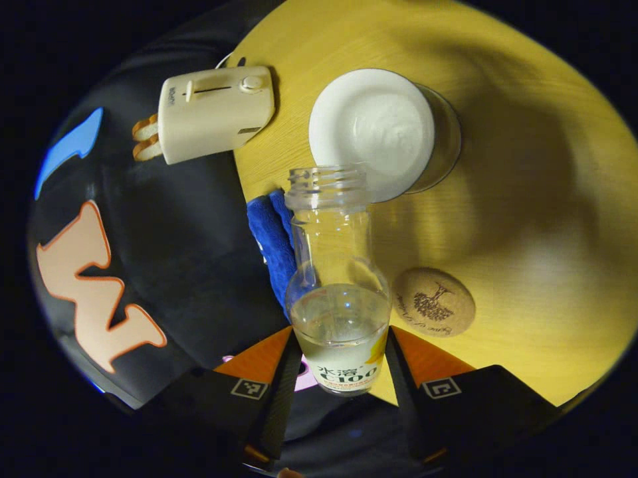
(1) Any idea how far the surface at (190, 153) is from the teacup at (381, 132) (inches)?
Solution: 11.8
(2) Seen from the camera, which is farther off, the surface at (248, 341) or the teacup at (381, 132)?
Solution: surface at (248, 341)
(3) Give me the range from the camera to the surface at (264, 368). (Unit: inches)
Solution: 3.3
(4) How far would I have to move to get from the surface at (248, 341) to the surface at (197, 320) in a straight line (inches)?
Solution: 6.2
